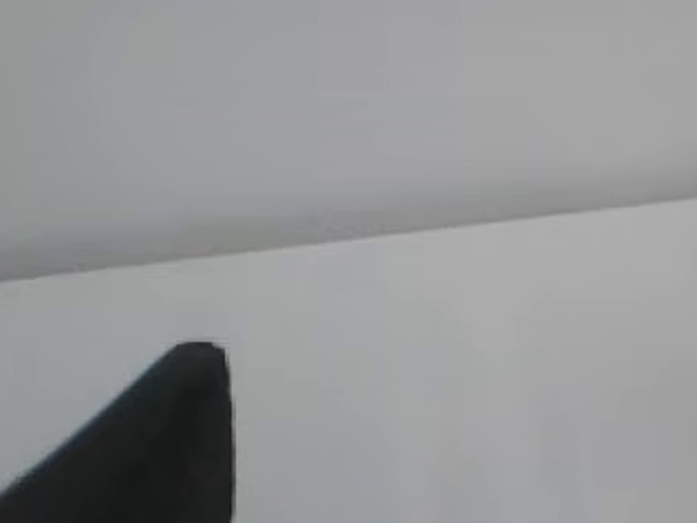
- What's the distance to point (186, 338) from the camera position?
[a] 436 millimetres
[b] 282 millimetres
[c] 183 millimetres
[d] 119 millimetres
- a
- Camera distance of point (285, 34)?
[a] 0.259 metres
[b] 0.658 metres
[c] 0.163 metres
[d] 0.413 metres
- d
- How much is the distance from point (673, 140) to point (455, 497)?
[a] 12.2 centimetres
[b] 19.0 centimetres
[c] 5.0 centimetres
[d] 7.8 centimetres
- b
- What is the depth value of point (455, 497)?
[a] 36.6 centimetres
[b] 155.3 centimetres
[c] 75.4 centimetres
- a
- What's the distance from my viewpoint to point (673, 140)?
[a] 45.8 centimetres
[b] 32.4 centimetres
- a
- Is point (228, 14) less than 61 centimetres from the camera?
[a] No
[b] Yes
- b
